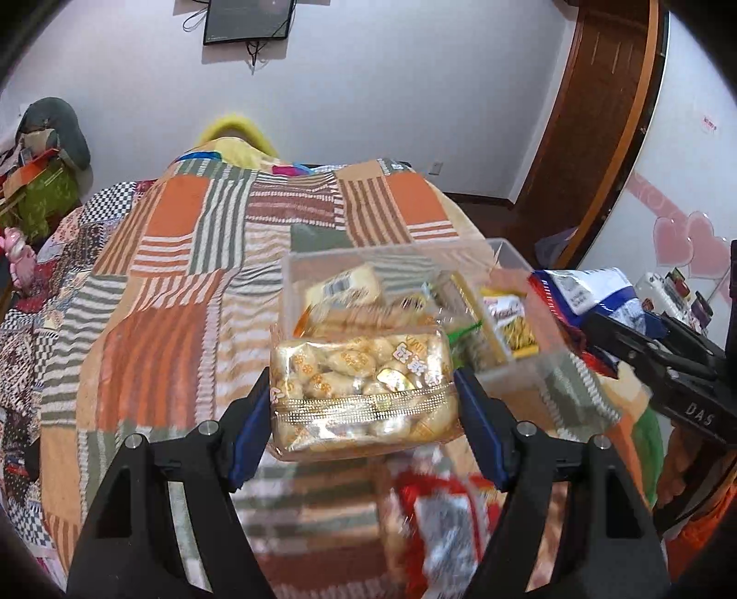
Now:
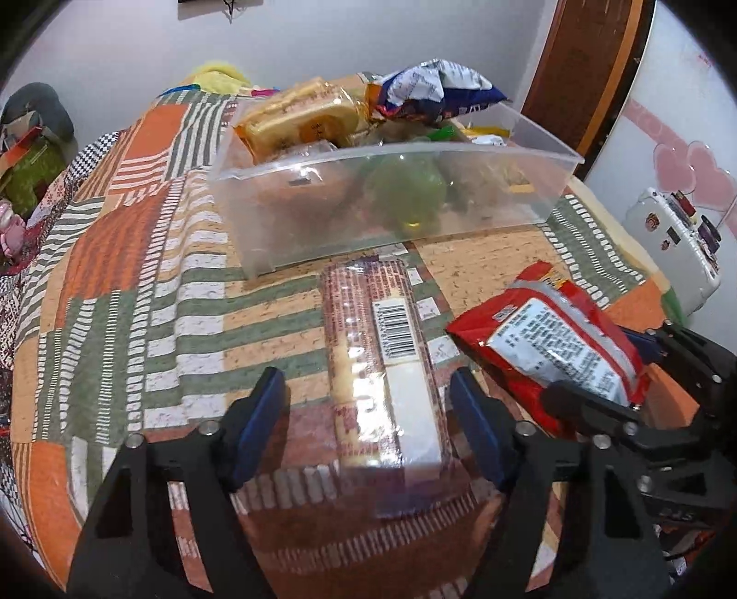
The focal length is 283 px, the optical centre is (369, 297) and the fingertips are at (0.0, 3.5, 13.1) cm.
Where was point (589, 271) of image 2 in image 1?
[572, 422]
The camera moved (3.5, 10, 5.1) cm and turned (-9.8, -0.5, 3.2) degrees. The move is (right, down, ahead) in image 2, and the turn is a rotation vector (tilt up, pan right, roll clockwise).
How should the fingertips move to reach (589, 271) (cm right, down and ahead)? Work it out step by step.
In image 1: (572, 422)
Lens distortion: too large to triangulate
Estimated depth ≈ 18.0 cm
Right of the camera ≈ 18.0 cm
Down from the camera ≈ -2.2 cm
From the fingertips = (right, down, depth) - fingertips = (18.0, -2.2, 18.0) - (0.0, 3.5, 13.1) = (18.0, -5.7, 4.9) cm
Between the fingers? no
